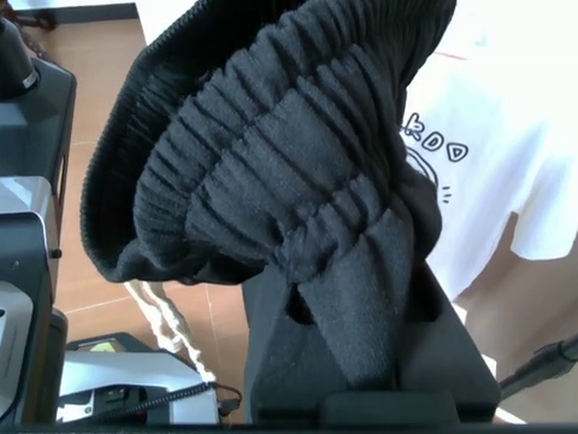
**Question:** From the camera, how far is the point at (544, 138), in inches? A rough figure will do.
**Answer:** about 20 inches

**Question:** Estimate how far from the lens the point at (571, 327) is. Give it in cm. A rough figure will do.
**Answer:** about 83 centimeters

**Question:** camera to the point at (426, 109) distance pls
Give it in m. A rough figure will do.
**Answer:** about 0.55 meters

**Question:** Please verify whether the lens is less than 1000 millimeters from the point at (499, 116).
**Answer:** yes

